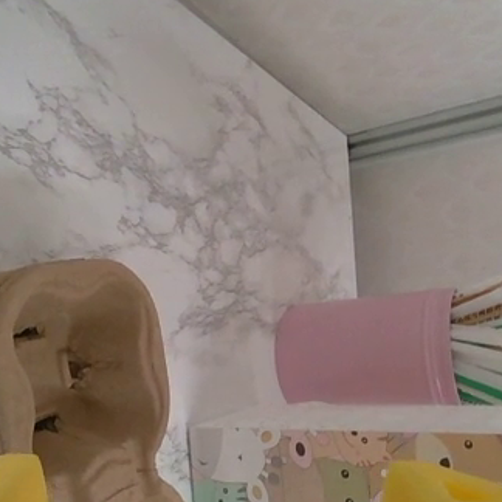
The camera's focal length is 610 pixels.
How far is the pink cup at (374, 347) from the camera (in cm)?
54.0
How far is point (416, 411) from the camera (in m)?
0.424
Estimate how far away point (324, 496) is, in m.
0.381
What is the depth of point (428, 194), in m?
0.799
